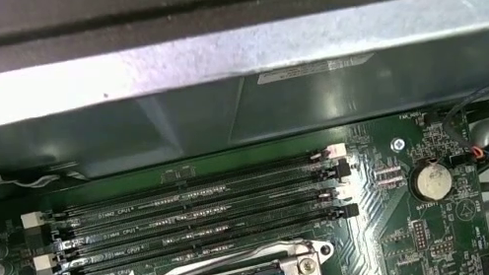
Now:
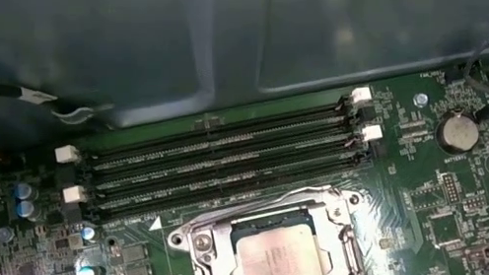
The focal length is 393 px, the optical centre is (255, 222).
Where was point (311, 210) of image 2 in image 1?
[282, 264]
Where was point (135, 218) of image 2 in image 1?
[109, 272]
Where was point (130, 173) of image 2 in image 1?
[101, 228]
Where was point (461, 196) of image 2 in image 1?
[430, 243]
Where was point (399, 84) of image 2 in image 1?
[377, 127]
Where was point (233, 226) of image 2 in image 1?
out of view
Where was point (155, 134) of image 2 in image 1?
[124, 186]
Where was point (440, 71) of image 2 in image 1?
[419, 112]
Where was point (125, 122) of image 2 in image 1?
[93, 173]
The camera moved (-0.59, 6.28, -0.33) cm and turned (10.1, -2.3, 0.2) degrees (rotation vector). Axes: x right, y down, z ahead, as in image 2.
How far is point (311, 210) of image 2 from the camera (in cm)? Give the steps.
Match in image 1: (282, 264)
Lens distortion: small
Without the rotation = (282, 264) rotated by (-10.1, 2.3, -0.2) degrees = (299, 336)
Shift in y = 336 − 210 = 126 px
Pixels from centre = 336 − 222 = 114 px
Depth = (focal length × move down − pixels from centre × move ahead) / shift = (393 × 6.28 − 114 × (-0.33)) / 126 = (2468.04 − (-37.62)) / 126 = 2505.66 / 126 = 19.9 cm
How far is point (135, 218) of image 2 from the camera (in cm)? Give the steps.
Match in image 1: (109, 272)
Lens distortion: small
Without the rotation = (109, 272) rotated by (-10.1, 2.3, -0.2) degrees = (122, 344)
Shift in y = 344 − 218 = 126 px
Pixels from centre = 344 − 222 = 122 px
Depth = (focal length × move down − pixels from centre × move ahead) / shift = (393 × 6.28 − 122 × (-0.33)) / 126 = (2468.04 − (-40.26)) / 126 = 2508.3 / 126 = 19.9 cm
